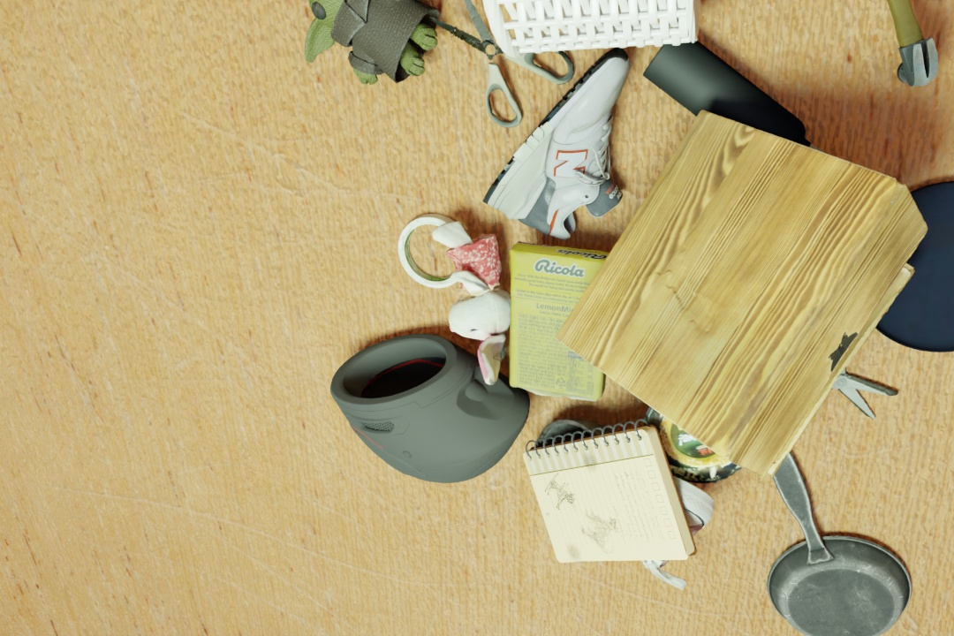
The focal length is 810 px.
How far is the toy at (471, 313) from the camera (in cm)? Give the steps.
Edges: (458, 221), (489, 385)
Actual span parallel to the image plane ≈ 20.1 cm
Span in pixels = √((489 − 458)² + (385 − 221)²) = 167 px
Depth = focal length × actual span ÷ span in pixels = 810 × 20.1 ÷ 167 = 97.5 cm
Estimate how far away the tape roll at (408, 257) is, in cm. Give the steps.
Edges: (427, 213), (427, 287)
Actual span parallel to the image plane ≈ 9.3 cm
Span in pixels = 287 − 213 = 74 px
Depth = focal length × actual span ÷ span in pixels = 810 × 9.3 ÷ 74 = 101.8 cm
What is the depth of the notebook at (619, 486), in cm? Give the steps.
Edges: (588, 437), (627, 561)
Actual span parallel to the image plane ≈ 16.0 cm
Span in pixels = √((627 − 588)² + (561 − 437)²) = 130 px
Depth = focal length × actual span ÷ span in pixels = 810 × 16.0 ÷ 130 = 99.7 cm
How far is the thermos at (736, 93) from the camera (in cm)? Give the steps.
Edges: (674, 45), (806, 145)
Actual span parallel to the image plane ≈ 17.5 cm
Span in pixels = √((806 − 674)² + (145 − 45)²) = 166 px
Depth = focal length × actual span ÷ span in pixels = 810 × 17.5 ÷ 166 = 85.4 cm
